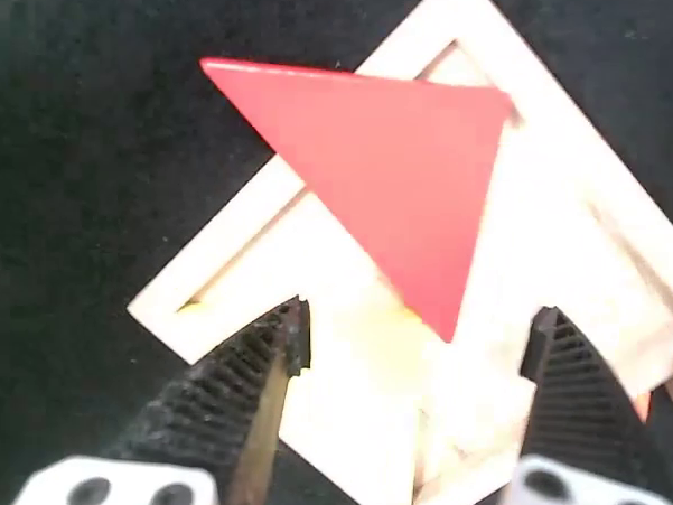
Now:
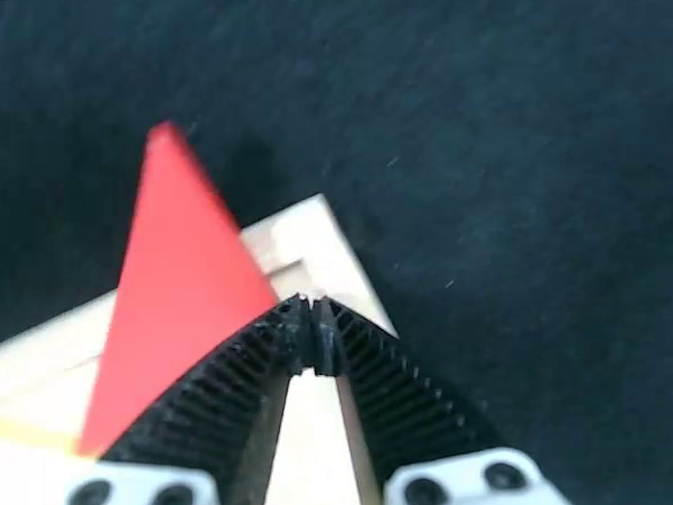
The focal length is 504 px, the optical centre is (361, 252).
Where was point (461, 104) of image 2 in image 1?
out of view
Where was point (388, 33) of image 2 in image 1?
out of view
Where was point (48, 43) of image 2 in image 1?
out of view
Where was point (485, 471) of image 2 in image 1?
on the gripper
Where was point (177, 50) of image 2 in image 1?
out of view
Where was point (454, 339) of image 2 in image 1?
[633, 84]
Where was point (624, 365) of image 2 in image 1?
out of view
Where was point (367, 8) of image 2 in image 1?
out of view
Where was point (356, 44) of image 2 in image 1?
out of view
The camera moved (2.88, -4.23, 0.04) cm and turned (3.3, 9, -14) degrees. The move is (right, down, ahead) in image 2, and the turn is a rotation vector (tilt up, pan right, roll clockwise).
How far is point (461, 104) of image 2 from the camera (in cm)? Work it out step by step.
Same point in image 1: out of view, so can't triangulate
Depth by eye ≈ 11.6 cm
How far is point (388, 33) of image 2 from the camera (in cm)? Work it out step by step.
Same point in image 1: out of view, so can't triangulate
Depth by eye ≈ 11.0 cm
